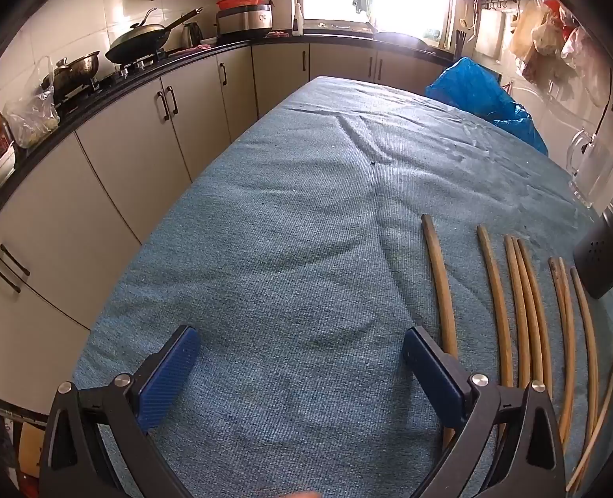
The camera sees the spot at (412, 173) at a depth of 195 millimetres.
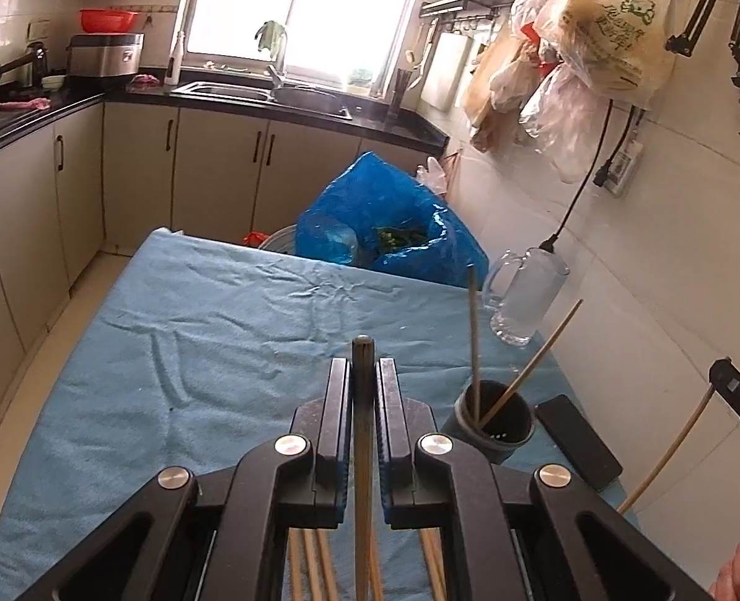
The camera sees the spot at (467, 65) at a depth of 1271 millimetres.
